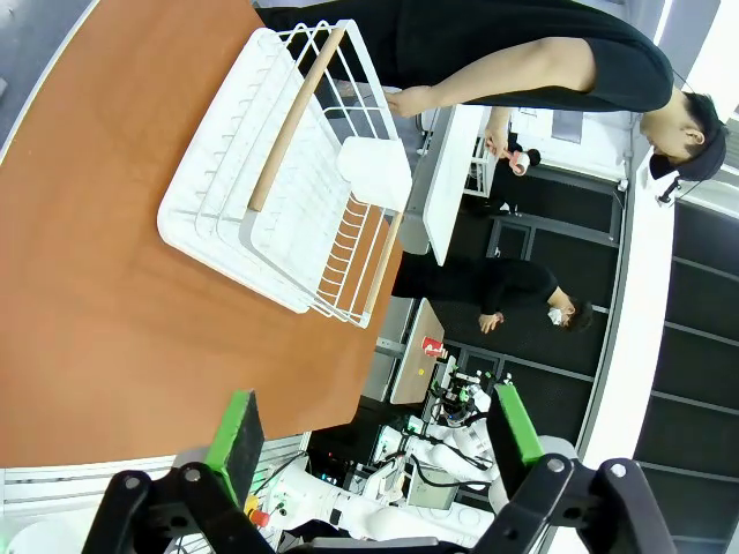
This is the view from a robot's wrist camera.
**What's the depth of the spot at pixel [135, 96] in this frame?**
34.1 centimetres.

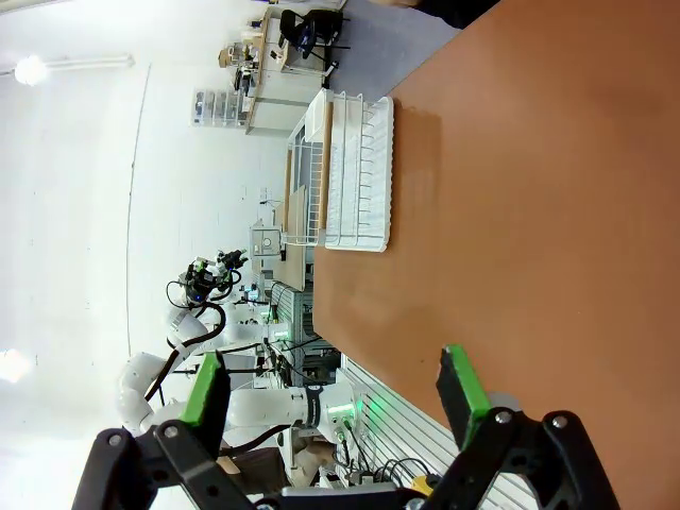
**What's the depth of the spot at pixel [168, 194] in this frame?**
312.5 centimetres.

